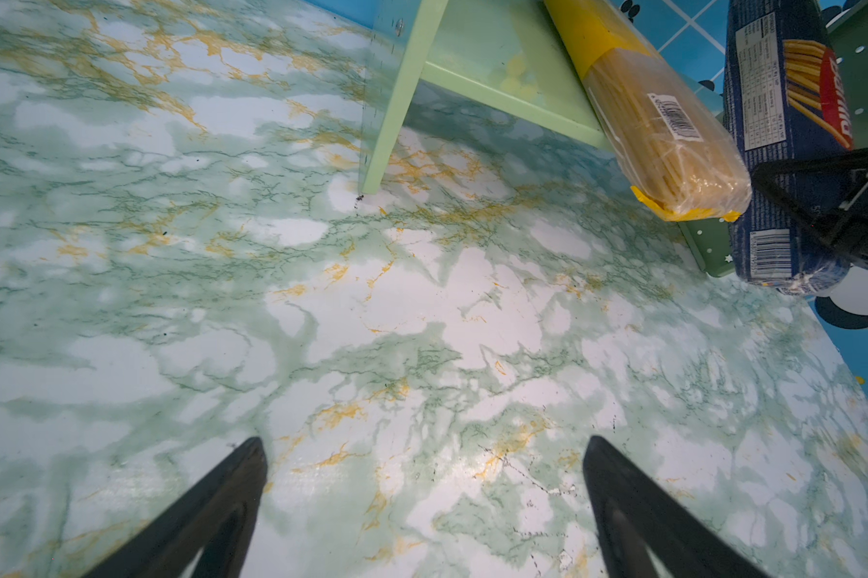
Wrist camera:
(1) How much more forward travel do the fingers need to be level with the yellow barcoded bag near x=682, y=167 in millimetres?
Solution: 135
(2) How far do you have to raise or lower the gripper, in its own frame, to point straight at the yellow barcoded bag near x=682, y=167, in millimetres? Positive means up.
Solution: 50
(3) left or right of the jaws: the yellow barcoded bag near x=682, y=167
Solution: right
